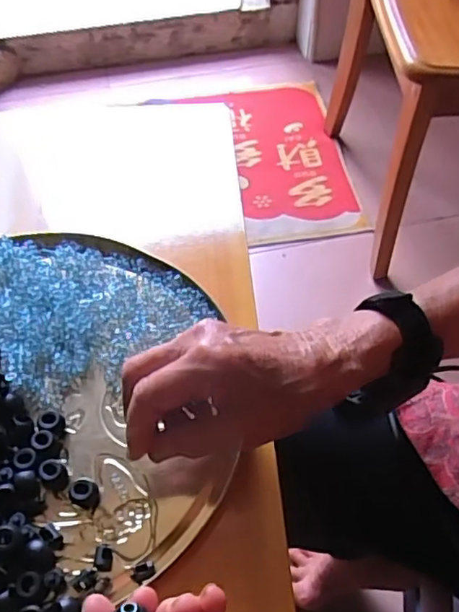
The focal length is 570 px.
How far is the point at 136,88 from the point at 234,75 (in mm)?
242

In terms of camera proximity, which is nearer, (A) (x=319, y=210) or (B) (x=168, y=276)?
(B) (x=168, y=276)

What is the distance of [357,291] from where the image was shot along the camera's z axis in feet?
3.926

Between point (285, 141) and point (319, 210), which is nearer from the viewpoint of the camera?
point (319, 210)

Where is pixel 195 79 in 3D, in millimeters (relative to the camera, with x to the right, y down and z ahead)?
(-78, -537, 1513)

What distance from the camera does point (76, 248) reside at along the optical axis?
0.470m

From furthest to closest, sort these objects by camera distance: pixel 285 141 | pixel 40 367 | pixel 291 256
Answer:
pixel 285 141 > pixel 291 256 > pixel 40 367

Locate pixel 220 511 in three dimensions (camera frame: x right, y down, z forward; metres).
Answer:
(-0.006, 0.129, 0.344)

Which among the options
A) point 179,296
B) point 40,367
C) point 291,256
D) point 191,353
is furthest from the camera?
point 291,256

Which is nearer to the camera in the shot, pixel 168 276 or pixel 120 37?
pixel 168 276

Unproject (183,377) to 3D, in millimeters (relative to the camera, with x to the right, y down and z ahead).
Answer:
(-24, 38, 299)

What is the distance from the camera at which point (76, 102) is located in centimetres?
148.3

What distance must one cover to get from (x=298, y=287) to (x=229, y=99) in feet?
1.823

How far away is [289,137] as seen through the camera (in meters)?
1.382

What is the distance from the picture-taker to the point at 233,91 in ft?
4.902

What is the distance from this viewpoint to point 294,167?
1.326 meters

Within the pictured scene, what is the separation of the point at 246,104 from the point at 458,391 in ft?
3.715

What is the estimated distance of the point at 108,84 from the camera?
1.490m

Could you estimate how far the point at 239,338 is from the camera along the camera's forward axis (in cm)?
31.3

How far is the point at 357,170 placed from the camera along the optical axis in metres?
1.420

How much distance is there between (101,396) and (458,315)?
24.2 cm

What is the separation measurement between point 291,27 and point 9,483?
1529 mm

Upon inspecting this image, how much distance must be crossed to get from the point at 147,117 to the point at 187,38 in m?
0.214
